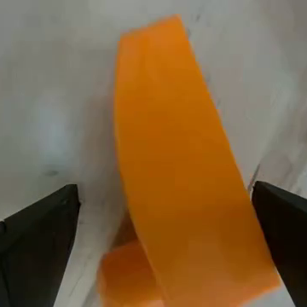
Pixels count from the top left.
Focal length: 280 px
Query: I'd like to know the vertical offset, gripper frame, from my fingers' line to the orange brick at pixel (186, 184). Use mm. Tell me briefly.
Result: You need 16 mm up.
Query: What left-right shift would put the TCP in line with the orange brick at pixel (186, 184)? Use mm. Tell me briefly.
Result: Should be 2 mm to the right.
